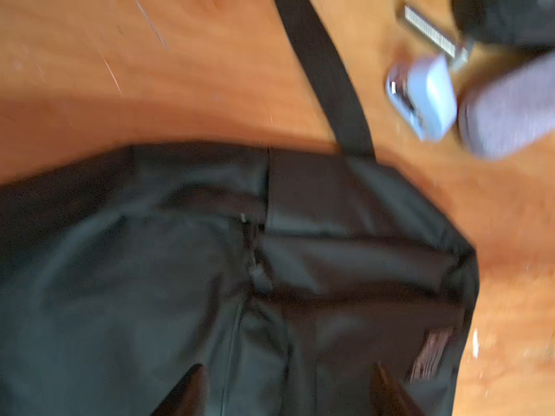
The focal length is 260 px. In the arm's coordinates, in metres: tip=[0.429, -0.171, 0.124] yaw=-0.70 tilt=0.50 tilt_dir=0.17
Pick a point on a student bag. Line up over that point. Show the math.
Student bag: at (147, 305)
Where the gripper would land: (237, 299)
Gap right in the picture: about -0.055 m
Gap up in the picture: about 0.001 m
Picture right, in the arm's axes = (cos(yaw), sin(yaw)) = (cos(-0.70), sin(-0.70)) = (0.765, -0.644)
Picture up, in the arm's axes = (-sin(yaw), cos(yaw)) = (0.644, 0.765)
Move = gap right * picture right + gap up * picture up = -0.055 * (0.765, -0.644) + 0.001 * (0.644, 0.765) = (-0.041, 0.036) m
Target = tip + move = (0.429, -0.171) + (-0.041, 0.036) = (0.388, -0.135) m
Distance to move = sqrt((-0.041)^2 + 0.036^2) = 0.055 m
Already lined up (within 0.02 m)? 0.055 >= 0.02, so no
